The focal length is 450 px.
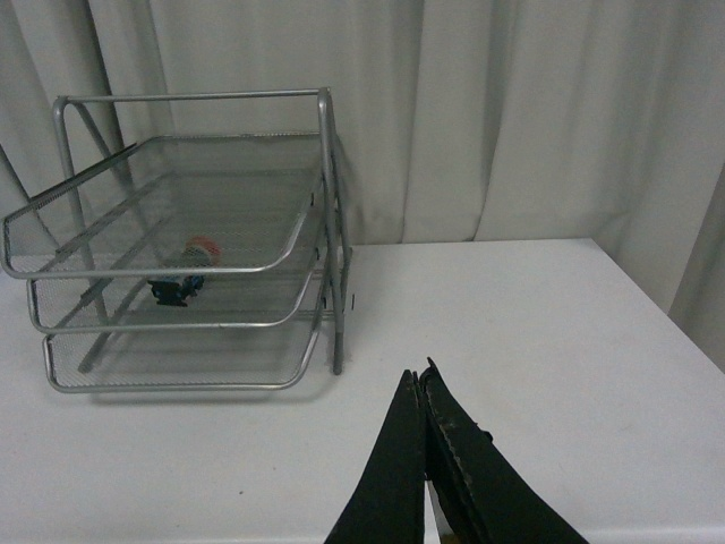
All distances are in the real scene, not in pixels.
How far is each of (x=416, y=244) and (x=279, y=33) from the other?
352mm

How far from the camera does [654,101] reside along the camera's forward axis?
1.937 feet

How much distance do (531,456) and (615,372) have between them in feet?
0.502

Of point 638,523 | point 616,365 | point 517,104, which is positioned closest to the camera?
point 638,523

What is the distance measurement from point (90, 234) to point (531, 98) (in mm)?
543

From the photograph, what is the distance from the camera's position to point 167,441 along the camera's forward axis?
1.359 feet

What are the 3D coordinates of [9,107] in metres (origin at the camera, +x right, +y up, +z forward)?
(-0.467, 0.225, 0.591)

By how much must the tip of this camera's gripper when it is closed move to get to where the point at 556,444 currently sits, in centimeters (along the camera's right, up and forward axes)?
(16.4, -12.6, 29.7)

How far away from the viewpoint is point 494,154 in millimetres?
627

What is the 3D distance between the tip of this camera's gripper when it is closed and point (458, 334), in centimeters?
44.4

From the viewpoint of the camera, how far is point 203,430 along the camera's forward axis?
16.68 inches

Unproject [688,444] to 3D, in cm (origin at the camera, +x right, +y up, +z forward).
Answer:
(28.5, -14.7, 39.1)

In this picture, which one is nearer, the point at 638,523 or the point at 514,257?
the point at 638,523

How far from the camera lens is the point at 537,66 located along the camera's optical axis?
565 mm

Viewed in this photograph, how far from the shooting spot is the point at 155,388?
0.433 meters

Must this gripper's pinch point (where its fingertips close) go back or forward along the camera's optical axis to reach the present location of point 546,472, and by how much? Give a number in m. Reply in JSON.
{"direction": "forward", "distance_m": 0.275}

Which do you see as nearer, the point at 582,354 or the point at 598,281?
the point at 582,354

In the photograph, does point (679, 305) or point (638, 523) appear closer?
point (638, 523)

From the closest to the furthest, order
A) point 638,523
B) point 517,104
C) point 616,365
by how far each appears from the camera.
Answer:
point 638,523 < point 616,365 < point 517,104

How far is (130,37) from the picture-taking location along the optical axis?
0.535m

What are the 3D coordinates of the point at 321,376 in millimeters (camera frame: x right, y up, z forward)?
(-44, -105, 478)

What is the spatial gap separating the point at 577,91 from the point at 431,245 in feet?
0.945

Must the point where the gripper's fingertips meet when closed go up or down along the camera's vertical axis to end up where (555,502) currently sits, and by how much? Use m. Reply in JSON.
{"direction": "down", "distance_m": 0.155}

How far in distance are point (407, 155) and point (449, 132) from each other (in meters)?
0.064

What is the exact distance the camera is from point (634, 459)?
1.252 feet

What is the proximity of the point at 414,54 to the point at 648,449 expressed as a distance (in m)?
0.497

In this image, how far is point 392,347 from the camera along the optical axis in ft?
1.685
